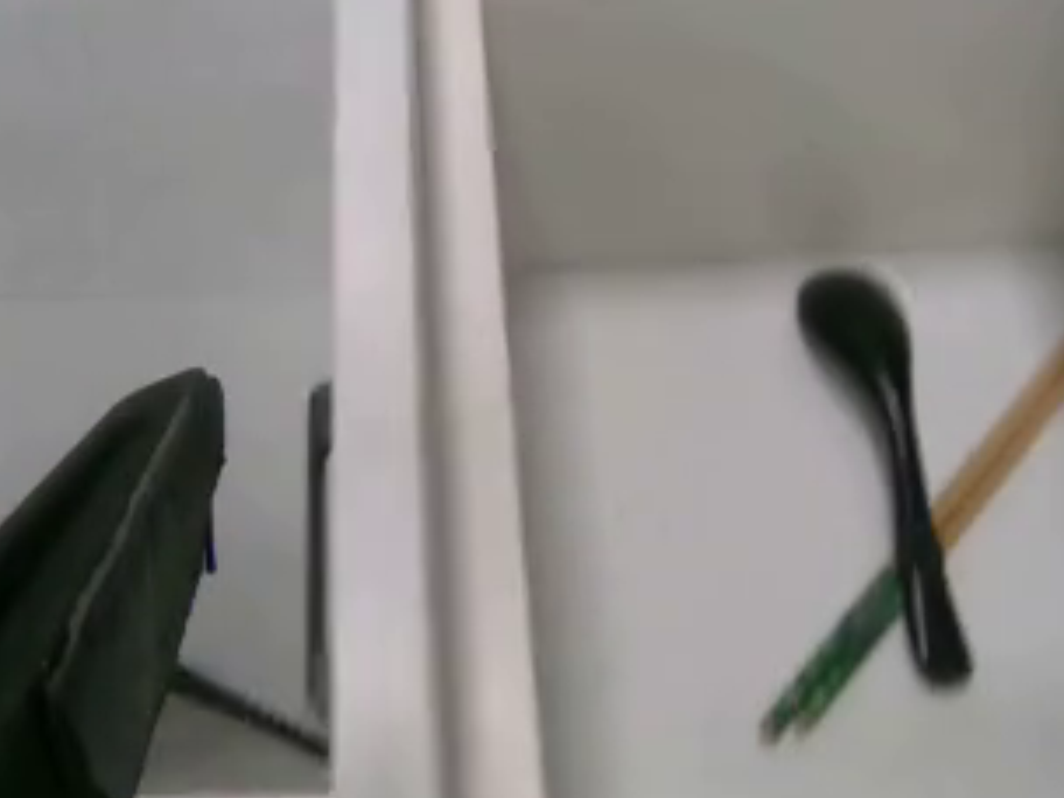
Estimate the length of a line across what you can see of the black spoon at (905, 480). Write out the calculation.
Actual size ≈ 15.0 cm
Edges: (834, 272), (970, 670)
Size in pixels = sqrt((970 - 834)^2 + (670 - 272)^2) = 421 px
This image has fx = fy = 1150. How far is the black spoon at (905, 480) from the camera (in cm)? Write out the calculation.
Distance = focal length * actual size / size in pixels = 1150 * 15.0 / 421 = 41.0 cm
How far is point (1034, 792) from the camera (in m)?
0.356
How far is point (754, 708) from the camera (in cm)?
37.0
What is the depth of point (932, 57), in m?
0.358
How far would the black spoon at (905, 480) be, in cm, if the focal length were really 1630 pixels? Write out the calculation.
Distance = focal length * actual size / size in pixels = 1630 * 15.0 / 421 = 58.1 cm
